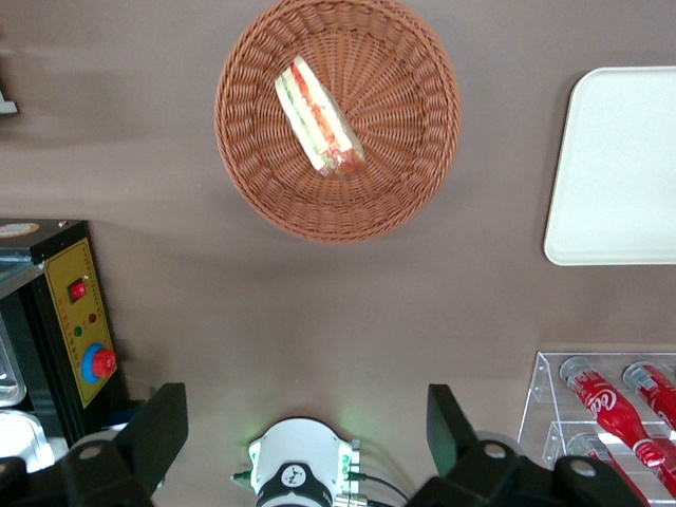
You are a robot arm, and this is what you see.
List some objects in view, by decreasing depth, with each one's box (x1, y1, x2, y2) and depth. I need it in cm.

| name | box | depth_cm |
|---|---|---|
| clear plastic bin | [518, 352, 676, 505] | 71.6 |
| red soda bottle | [622, 361, 676, 430] | 63.6 |
| white rectangular tray | [544, 67, 676, 265] | 57.4 |
| red soda bottle | [560, 357, 664, 468] | 56.4 |
| black and yellow machine | [0, 219, 130, 448] | 53.1 |
| round wicker basket | [215, 0, 461, 243] | 50.6 |
| wrapped sandwich | [275, 56, 365, 176] | 43.5 |

